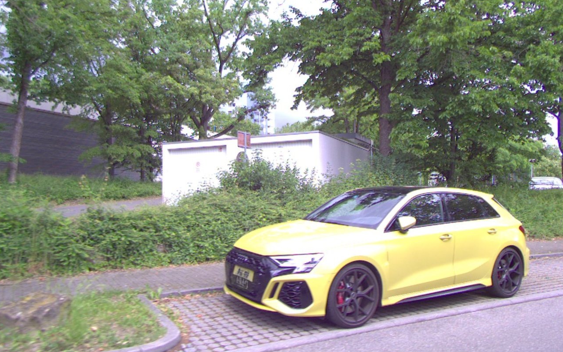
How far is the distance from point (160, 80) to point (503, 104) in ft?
61.4

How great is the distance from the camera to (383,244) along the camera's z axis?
4.65m

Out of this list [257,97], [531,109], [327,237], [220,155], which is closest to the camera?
[327,237]

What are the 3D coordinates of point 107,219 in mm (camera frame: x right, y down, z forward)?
(-2926, 711, 7167)

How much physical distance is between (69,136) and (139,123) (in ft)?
24.9

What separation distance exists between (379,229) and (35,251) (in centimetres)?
509

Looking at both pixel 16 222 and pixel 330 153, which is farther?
pixel 330 153

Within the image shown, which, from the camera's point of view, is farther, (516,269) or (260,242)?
(516,269)

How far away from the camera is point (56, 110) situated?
102ft

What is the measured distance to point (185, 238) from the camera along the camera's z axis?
25.1ft

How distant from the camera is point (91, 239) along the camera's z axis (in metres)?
6.95

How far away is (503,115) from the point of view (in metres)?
12.4

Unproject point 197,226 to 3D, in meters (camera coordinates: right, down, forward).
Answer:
(-1.58, 0.91, 8.08)

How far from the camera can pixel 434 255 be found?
16.8ft

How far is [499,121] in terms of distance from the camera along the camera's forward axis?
45.5ft

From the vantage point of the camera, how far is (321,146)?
49.2 ft

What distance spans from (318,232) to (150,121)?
25.2 meters

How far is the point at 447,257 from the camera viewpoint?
5226 millimetres

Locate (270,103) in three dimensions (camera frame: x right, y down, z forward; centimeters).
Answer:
(-85, -540, 3358)

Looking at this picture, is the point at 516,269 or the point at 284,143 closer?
the point at 516,269

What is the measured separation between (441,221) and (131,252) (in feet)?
15.8

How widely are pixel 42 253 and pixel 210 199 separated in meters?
3.43

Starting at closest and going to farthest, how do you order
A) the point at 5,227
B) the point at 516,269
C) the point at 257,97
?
the point at 516,269, the point at 5,227, the point at 257,97
